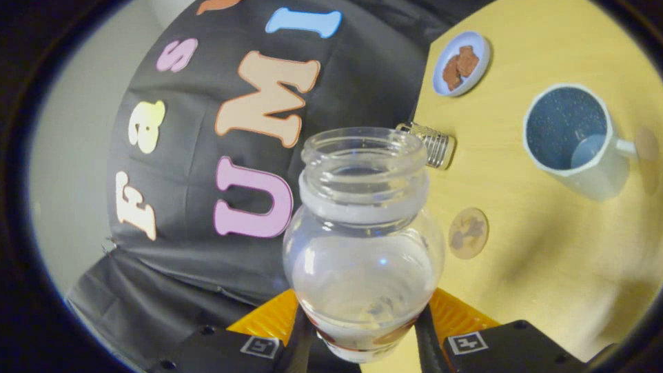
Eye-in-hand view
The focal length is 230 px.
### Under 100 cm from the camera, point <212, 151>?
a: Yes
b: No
a: Yes

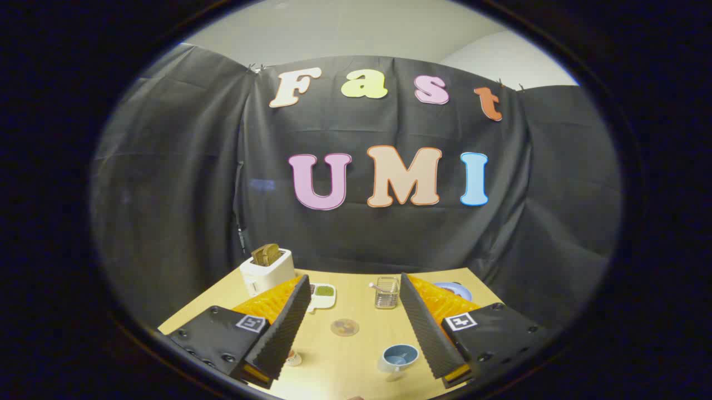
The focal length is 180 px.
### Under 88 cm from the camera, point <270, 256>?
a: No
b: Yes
b: Yes

